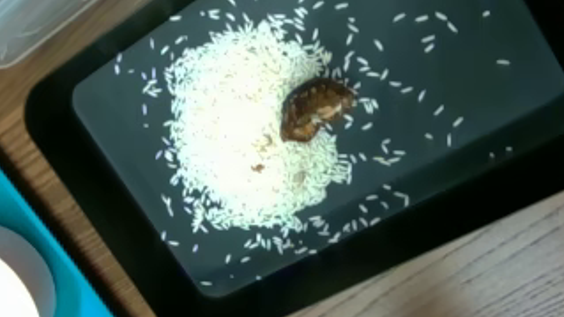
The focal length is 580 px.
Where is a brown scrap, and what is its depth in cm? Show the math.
Pixel: (317, 108)
Endpoints: (281, 130), (342, 83)
Apparent size = √((342 − 281)² + (130 − 83)²) = 77 px
True size ≈ 4.0 cm
Distance from the camera = focal length × true size ÷ apparent size = 580 × 4.0 ÷ 77 = 30.1 cm
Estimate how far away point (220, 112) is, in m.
0.336
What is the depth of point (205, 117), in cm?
34.0
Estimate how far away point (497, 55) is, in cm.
29.8
